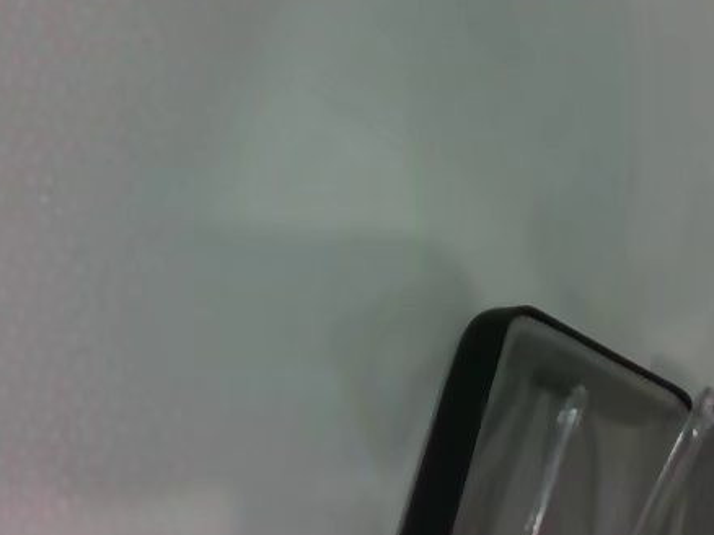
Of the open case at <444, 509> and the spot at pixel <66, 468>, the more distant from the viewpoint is the open case at <444, 509>.
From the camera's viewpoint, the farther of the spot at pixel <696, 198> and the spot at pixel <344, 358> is the spot at pixel <696, 198>.
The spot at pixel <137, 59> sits 16.9 cm from the camera.
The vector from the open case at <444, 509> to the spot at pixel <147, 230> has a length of 7.8 cm.
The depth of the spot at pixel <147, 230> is 16.9 cm.
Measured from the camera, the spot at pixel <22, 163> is 15.8 cm away.
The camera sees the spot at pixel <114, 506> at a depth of 16.4 cm.
